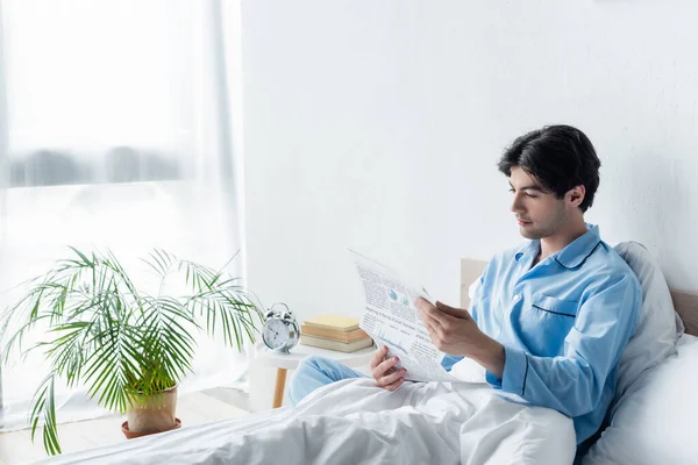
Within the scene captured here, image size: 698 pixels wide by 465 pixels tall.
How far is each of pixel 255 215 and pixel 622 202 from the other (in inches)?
60.8

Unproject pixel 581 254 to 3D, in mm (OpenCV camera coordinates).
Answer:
(471, 44, 1786)

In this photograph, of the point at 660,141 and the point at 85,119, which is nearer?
the point at 660,141

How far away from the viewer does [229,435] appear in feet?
5.00

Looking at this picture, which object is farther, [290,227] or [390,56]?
[290,227]

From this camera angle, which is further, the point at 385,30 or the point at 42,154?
the point at 42,154

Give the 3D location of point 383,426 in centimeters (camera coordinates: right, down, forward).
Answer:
(6, 35, 158)

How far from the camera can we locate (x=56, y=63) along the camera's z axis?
119 inches

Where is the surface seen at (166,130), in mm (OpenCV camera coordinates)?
(-679, -379, 3281)

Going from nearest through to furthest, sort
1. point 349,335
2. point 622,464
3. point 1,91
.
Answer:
1. point 622,464
2. point 349,335
3. point 1,91

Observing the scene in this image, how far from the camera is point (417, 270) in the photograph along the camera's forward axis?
251cm

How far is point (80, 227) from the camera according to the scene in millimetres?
3117

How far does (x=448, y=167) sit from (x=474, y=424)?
36.3 inches

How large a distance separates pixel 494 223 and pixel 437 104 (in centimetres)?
38

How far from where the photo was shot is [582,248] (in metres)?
1.79

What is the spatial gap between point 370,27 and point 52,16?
116 centimetres

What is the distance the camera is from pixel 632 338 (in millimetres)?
1739

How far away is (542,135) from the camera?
1810mm

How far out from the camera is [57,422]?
310cm

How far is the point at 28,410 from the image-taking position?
3043 millimetres

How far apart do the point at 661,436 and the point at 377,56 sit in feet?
4.68

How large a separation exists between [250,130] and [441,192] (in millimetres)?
990

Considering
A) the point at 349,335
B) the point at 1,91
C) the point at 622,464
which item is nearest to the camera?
the point at 622,464
